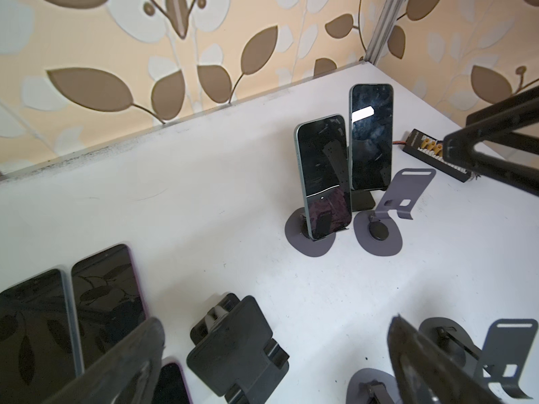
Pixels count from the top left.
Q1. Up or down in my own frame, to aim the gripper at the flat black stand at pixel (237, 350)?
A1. Down.

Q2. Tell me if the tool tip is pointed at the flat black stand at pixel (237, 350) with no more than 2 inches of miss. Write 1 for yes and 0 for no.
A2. 0

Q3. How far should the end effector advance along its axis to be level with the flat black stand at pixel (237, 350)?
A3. About 6.3 centimeters.

